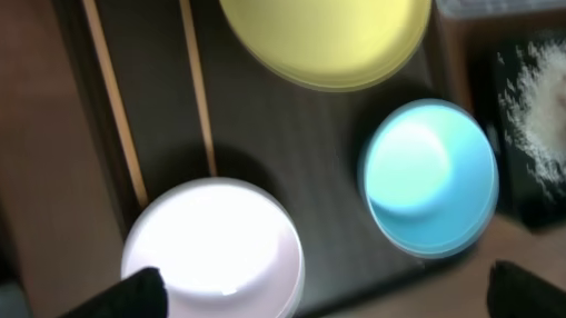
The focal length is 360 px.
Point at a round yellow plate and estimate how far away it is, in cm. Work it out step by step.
Position in the image: (326, 12)
Endpoints: (229, 23), (426, 23)
Apparent size = 426 − 229 = 197 px
Actual size ≈ 16.9 cm
Depth = focal length × actual size ÷ apparent size = 360 × 16.9 ÷ 197 = 30.9 cm
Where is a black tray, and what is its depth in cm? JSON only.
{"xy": [291, 131], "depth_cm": 30.6}
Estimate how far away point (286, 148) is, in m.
0.305
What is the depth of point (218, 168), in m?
0.291
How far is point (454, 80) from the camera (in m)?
0.345
